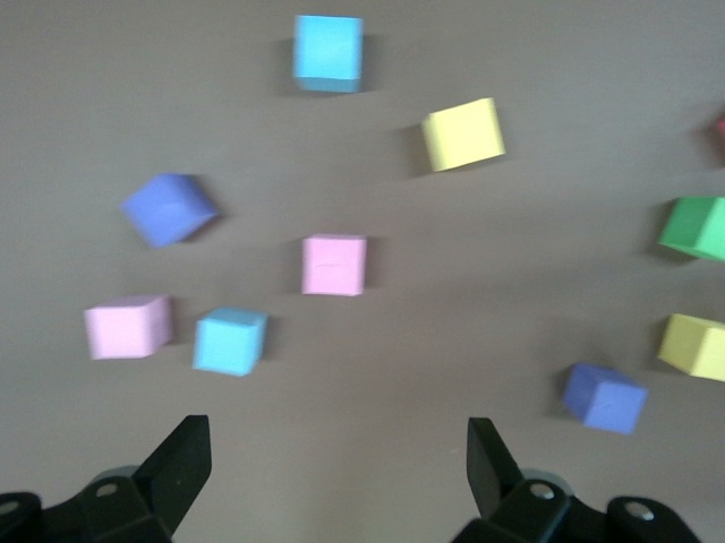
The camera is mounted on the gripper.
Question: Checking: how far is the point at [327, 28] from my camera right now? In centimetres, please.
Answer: The point at [327, 28] lies at roughly 44.6 centimeters from the camera.

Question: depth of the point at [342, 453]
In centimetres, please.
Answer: Along the camera's viewing axis, the point at [342, 453] is 60.1 centimeters out.

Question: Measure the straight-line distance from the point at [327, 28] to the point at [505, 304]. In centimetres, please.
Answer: The direct distance between the point at [327, 28] and the point at [505, 304] works out to 38.2 centimeters.

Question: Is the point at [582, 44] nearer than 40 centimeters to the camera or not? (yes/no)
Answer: no

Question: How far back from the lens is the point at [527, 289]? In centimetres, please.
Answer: From where the picture was taken, the point at [527, 289] is about 56.1 centimeters away.

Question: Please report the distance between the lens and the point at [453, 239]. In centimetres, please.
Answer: The point at [453, 239] has a depth from the camera of 54.8 centimeters.

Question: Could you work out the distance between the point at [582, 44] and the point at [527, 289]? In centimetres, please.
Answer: The 3D distance between the point at [582, 44] and the point at [527, 289] comes to 29.6 centimeters.

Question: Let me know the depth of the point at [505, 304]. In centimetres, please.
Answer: The image puts the point at [505, 304] at a depth of 56.5 centimeters.

